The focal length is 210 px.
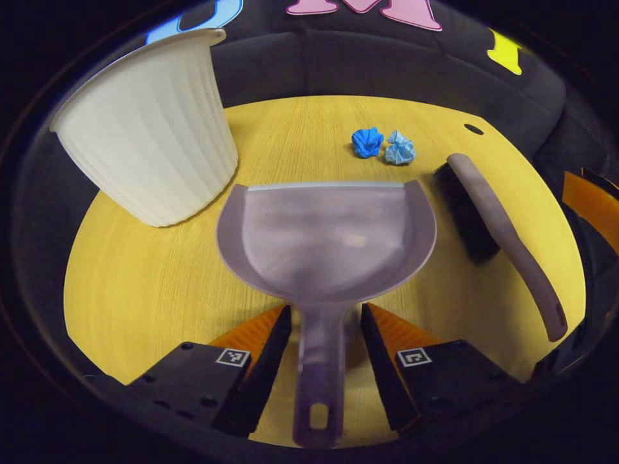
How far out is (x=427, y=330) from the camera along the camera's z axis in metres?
0.138

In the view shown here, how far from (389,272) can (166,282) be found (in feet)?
0.776

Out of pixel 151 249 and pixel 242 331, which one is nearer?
pixel 242 331

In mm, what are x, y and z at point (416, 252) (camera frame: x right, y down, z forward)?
(83, 18, 144)

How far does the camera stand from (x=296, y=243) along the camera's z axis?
17.9cm

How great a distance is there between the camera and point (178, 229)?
0.230m

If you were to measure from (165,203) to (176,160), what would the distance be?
2.46 inches

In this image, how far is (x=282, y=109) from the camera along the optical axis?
1.235 ft

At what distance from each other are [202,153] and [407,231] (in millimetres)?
227

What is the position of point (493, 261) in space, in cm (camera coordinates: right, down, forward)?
(20.2, 3.7, 15.8)

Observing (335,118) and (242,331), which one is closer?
(242,331)

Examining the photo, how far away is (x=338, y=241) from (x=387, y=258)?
0.045 metres

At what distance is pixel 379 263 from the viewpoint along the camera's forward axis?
15.9 cm

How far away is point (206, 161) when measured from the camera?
0.201m

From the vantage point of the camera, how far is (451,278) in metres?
0.159

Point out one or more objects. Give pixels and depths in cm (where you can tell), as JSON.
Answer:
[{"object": "white ribbed bin", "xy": [149, 129]}, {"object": "grey dustpan", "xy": [327, 235], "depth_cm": 17.9}]

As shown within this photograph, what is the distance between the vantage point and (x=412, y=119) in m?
0.320

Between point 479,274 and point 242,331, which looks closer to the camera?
point 242,331
